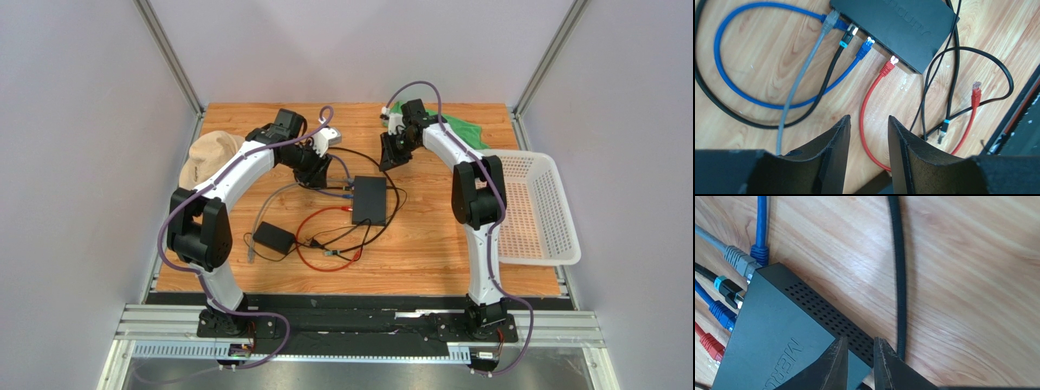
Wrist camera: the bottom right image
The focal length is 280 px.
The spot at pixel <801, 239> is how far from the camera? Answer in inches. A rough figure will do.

8

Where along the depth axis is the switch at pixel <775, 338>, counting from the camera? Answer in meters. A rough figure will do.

0.19

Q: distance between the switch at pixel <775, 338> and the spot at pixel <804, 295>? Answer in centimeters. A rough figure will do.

4

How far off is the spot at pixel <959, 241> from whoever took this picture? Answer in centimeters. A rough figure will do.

15

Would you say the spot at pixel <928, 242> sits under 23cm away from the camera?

Yes.

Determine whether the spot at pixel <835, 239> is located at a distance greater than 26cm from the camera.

No.

